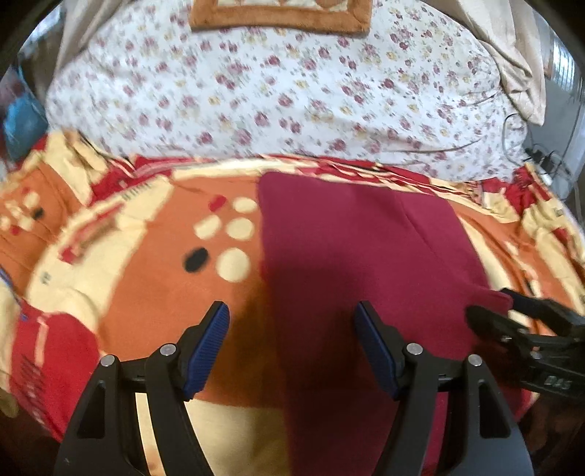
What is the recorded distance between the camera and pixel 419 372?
6.1 cm

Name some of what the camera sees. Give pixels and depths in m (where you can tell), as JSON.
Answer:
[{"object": "dark red garment", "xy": [351, 263], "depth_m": 0.150}, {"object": "patterned blanket", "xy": [147, 278], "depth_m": 0.186}, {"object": "cable", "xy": [541, 157]}]

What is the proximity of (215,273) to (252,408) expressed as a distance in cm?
12.0

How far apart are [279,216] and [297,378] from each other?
0.389 ft

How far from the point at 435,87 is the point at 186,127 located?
0.60 m

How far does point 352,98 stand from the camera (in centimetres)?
38.0

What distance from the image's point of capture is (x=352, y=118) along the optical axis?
0.38m

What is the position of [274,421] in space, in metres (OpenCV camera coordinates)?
(-0.012, 0.120, 0.118)

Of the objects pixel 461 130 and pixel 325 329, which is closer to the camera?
pixel 325 329

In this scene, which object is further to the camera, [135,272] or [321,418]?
[135,272]

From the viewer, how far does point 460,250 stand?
163 mm

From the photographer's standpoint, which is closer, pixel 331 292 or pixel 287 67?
pixel 331 292

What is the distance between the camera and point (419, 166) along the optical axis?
1.433 ft

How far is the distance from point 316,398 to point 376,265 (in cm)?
9.6

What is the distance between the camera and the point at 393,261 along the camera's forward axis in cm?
15.3

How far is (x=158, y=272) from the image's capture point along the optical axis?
0.632ft

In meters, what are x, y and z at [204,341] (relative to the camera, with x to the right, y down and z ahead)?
(-0.036, 0.039, 0.082)

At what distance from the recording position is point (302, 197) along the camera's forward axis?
192mm
